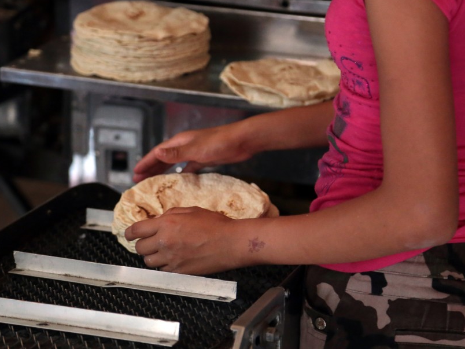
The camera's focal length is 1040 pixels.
Query: For the log: distance between the spot at x=402, y=239 and the metal strip seen at x=122, y=277, in meters?
Result: 0.35 m
Query: How far does the camera sit from the metal strip seen at x=122, y=277, in meters?
Result: 1.28 m
Query: is the tortilla seen at x=189, y=196 nearer to camera compared to the spot at x=351, y=234
Write 1 for yes and 0 for no.
Result: 0
Query: Please estimate how far the spot at x=351, y=234 lies from the tortilla seen at x=189, y=196. Measure in meters.
Result: 0.39 m
Query: For this image, determine the depth of the spot at x=206, y=277. Measure in meters.
Result: 1.27 m
